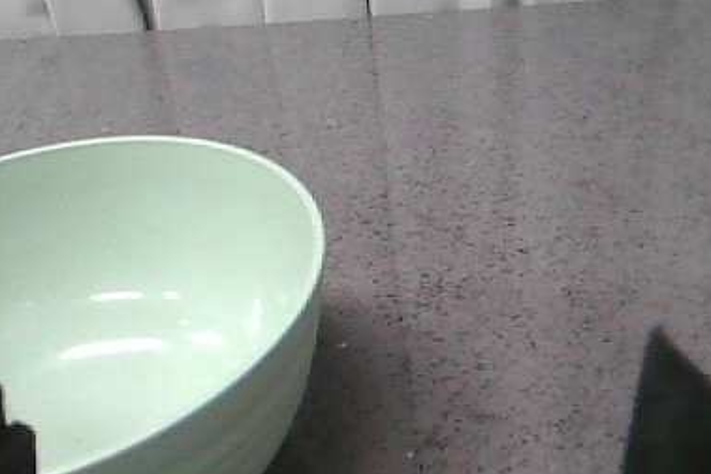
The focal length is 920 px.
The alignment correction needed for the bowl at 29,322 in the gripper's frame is 12 cm to the left and 12 cm down.
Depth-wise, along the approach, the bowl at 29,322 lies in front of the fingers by 25 cm.
